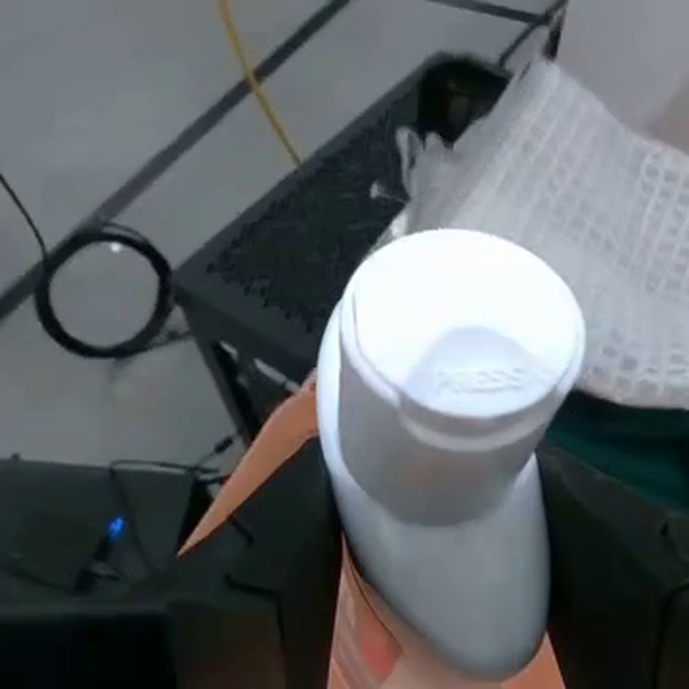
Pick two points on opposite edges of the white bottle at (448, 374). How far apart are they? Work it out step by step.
Actual span ≈ 5.2 cm
Edges: (413, 628), (468, 232)
Span in the image = √((468 − 413)² + (628 − 232)²) = 400 px
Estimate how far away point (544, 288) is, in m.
0.070
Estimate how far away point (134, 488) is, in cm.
64.5
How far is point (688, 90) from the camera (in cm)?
29.0
